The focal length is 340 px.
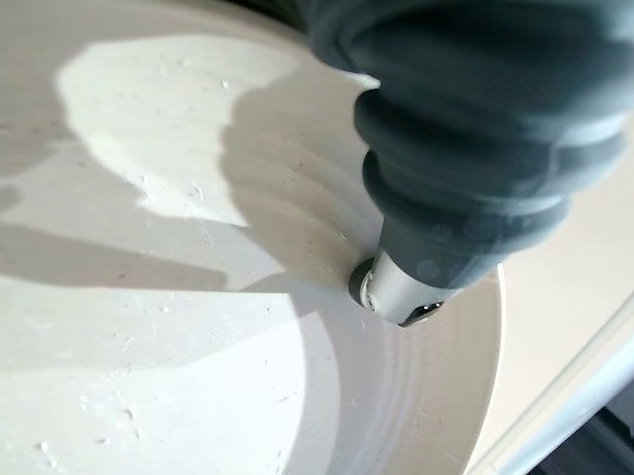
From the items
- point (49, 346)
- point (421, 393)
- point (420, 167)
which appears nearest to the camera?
point (420, 167)

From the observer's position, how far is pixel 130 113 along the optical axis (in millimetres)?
95

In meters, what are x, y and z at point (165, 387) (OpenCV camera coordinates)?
(-0.054, 0.053, 0.119)

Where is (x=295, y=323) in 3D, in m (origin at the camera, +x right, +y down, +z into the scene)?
(-0.008, 0.034, 0.131)

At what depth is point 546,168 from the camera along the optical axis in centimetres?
6.6

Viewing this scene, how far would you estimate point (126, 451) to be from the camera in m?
0.113

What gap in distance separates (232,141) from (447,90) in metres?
0.066

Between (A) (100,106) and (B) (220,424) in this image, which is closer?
(A) (100,106)

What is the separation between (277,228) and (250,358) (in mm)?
50

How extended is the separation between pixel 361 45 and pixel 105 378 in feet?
0.404

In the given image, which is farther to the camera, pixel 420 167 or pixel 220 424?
pixel 220 424

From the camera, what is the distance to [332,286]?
13.4 cm

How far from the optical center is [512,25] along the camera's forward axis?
53 millimetres

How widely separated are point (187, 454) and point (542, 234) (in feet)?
0.442

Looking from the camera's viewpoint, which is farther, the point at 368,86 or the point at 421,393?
the point at 421,393

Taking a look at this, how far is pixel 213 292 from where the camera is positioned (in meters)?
0.120

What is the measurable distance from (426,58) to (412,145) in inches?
0.64

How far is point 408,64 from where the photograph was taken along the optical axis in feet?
0.212

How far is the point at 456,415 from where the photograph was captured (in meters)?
0.148

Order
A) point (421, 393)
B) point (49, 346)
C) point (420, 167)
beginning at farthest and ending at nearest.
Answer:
point (421, 393)
point (49, 346)
point (420, 167)

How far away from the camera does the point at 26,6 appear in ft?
0.236

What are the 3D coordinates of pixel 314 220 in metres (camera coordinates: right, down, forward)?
(-0.001, -0.006, 0.126)

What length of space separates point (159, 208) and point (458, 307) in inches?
4.73
